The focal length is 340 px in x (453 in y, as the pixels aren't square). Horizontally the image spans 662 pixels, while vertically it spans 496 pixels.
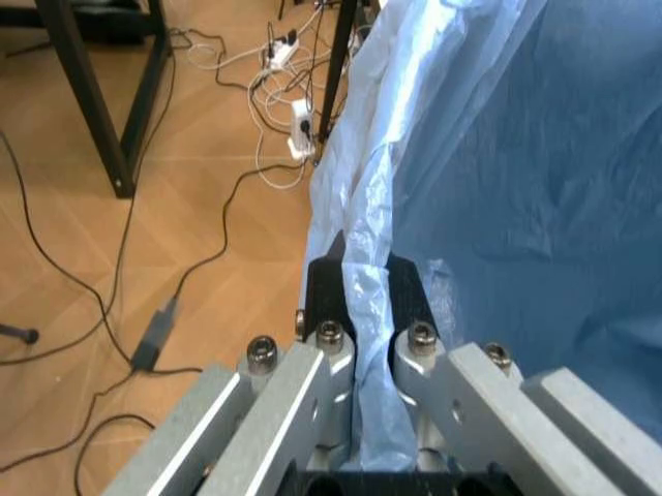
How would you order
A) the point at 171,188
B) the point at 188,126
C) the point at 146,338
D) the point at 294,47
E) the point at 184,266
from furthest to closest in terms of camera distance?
the point at 294,47 > the point at 188,126 > the point at 171,188 > the point at 184,266 > the point at 146,338

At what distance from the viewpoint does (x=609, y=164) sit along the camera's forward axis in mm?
166

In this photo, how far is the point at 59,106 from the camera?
1.355m

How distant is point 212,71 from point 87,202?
0.719 metres

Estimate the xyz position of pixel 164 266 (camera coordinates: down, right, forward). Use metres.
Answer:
(0.038, -0.526, 1.058)

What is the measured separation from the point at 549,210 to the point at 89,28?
6.165 feet

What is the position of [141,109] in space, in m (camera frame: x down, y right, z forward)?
(-0.412, -0.739, 1.295)

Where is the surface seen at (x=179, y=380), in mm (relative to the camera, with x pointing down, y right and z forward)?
(265, -407, 898)

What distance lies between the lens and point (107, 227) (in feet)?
3.618

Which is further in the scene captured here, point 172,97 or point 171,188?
point 172,97

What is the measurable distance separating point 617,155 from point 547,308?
2.87 inches

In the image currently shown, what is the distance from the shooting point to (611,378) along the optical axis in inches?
7.13

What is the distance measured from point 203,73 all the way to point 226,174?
1.733ft

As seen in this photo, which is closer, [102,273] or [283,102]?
[102,273]

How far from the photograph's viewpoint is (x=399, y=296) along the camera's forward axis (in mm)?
105

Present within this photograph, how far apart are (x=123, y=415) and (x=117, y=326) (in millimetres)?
205

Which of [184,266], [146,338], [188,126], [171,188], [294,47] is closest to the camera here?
[146,338]

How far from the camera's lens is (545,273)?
199mm

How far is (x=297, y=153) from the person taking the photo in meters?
1.335

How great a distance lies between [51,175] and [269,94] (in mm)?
864

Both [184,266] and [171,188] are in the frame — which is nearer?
[184,266]

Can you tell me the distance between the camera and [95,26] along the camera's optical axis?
1459 mm

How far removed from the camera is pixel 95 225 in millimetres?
1104
